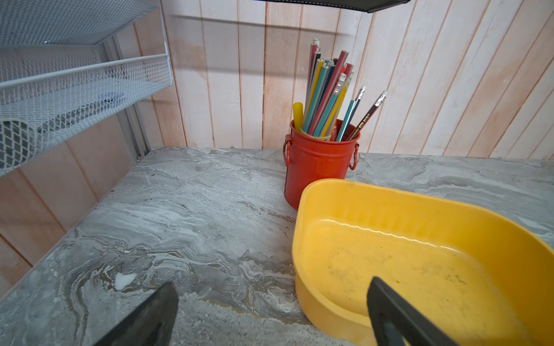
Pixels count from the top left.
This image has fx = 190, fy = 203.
[request] What depth would a depth sensor at the camera report for the surface at (231, 100), in inches? Digits only.
[reply] 16.1
[request] What's the spatial distance between the surface at (421, 317) and the surface at (416, 272), in inches? Digits only.
[reply] 8.1
[request] Estimate depth: the surface at (421, 317). I need it in inches. Digits only.
[reply] 2.6
[request] Give the 3D distance separating the surface at (86, 160) and the surface at (231, 100). I need it in inches. Digits only.
[reply] 10.8
[request] Could you estimate how much farther the surface at (86, 160) is from the camera than the surface at (146, 327), in inches? Digits only.
[reply] 10.2
[request] Work out how far the surface at (146, 327) is from the surface at (495, 167). I need it in inches. Digits only.
[reply] 26.0
[request] Between the surface at (495, 167) and the surface at (416, 272), what's closest to the camera?
[reply] surface at (416, 272)
